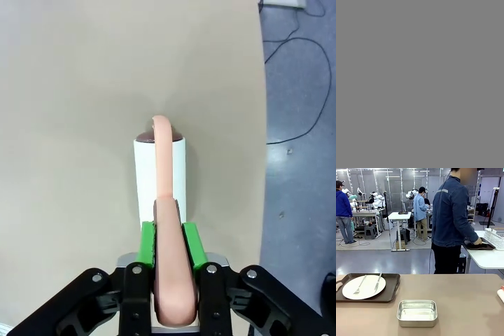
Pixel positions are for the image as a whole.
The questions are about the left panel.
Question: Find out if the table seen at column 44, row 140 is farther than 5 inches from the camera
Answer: Yes

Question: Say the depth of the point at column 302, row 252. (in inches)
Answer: 41.2 inches

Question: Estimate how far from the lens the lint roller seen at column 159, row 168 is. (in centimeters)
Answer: 18.9 centimeters

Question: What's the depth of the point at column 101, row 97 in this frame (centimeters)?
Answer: 23.9 centimeters

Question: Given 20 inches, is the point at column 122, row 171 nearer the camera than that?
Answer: Yes

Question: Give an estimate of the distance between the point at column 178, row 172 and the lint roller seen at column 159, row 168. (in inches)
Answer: 1.0 inches

